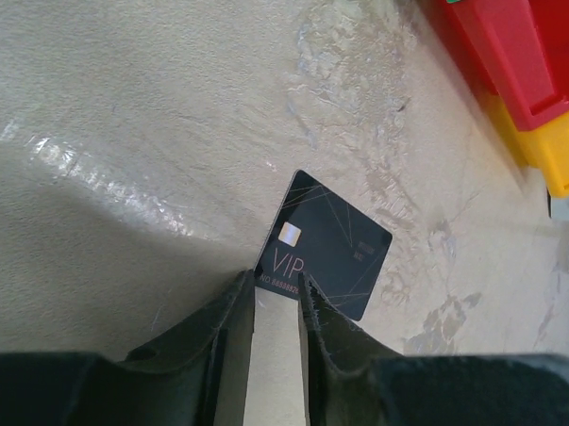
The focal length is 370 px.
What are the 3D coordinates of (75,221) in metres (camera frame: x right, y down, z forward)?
(-0.061, 0.002, 0.109)

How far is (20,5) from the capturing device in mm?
95

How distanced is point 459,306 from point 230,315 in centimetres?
24.7

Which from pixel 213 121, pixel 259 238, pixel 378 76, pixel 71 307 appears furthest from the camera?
pixel 378 76

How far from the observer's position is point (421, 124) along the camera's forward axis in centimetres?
21.5

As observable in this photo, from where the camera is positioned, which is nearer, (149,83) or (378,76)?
(149,83)

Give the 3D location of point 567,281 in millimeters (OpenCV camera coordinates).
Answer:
(409, 99, 512)

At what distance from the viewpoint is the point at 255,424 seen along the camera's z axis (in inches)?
6.58

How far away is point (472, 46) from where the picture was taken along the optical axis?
0.20 metres

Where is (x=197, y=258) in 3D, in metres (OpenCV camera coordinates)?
(-0.032, 0.017, 0.136)

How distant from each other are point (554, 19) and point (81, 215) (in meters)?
0.32

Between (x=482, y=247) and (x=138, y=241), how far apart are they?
0.28 metres

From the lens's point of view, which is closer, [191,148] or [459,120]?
[191,148]

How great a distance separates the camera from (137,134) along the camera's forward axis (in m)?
0.12

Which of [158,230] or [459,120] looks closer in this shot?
[158,230]

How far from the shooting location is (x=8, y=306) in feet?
0.33

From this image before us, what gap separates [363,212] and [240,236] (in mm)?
76

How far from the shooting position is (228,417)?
3.84 inches

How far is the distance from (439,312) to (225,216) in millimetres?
200

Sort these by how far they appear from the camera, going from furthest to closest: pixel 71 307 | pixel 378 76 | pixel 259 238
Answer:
pixel 378 76 > pixel 259 238 > pixel 71 307

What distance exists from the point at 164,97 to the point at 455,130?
0.642 ft

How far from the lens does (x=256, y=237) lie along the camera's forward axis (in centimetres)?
15.2

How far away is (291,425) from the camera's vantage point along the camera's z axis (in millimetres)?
183
